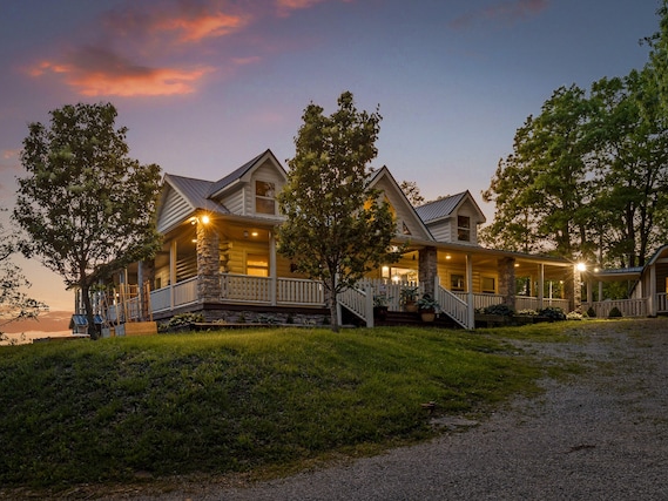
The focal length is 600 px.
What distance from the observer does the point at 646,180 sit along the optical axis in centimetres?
3783

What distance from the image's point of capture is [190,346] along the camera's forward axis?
498 inches

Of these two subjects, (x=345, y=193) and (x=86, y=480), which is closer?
(x=86, y=480)

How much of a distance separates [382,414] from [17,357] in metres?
8.36

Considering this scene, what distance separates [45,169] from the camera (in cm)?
1693

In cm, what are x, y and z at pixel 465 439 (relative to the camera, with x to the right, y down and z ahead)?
(204, 294, 931)

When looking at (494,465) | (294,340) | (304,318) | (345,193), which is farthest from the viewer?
(304,318)

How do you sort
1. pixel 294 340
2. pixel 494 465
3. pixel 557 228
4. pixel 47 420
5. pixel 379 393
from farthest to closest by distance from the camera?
pixel 557 228
pixel 294 340
pixel 379 393
pixel 47 420
pixel 494 465

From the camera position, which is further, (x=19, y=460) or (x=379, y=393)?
(x=379, y=393)

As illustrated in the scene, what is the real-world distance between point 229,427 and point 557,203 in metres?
35.5

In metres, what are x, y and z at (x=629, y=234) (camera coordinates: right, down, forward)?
(19.17, -1.07, 38.83)

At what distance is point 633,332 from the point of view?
71.7 ft

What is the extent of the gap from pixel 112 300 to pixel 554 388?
28.4 meters

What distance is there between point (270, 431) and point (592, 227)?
118 feet

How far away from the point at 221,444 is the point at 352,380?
3634 mm

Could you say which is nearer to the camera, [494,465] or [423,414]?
[494,465]

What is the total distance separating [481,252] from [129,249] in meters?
17.6

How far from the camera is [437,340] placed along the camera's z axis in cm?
1818

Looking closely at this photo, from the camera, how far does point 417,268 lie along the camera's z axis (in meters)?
31.3

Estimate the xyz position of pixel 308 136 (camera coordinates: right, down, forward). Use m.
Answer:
(-0.72, -3.17, 16.64)

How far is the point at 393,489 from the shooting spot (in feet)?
23.0

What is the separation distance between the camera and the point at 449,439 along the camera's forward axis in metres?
9.41

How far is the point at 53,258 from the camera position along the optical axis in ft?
57.0
